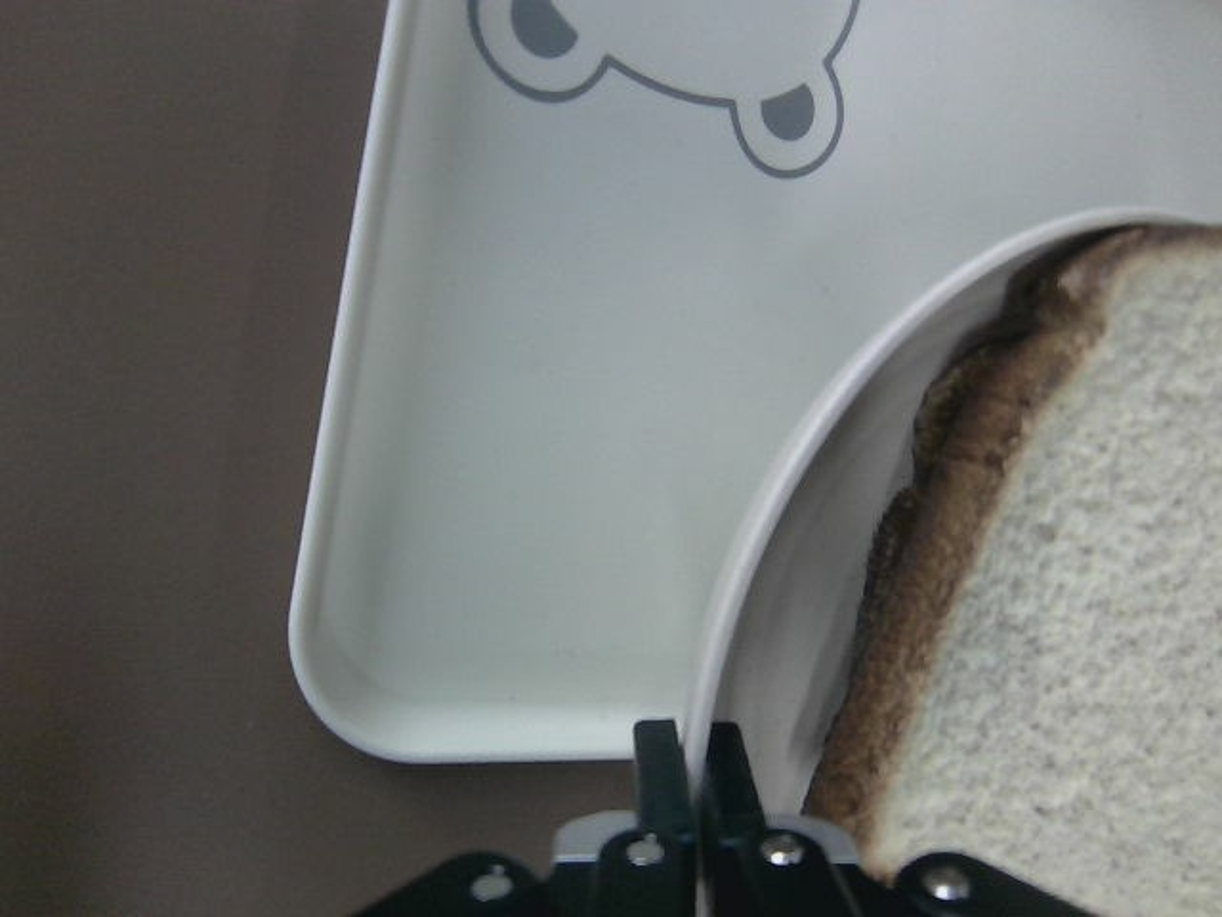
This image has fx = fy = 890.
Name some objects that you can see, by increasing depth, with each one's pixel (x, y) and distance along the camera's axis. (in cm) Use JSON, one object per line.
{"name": "bread slice", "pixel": [1035, 690], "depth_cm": 15.7}
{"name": "white tray", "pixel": [604, 277], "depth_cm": 22.0}

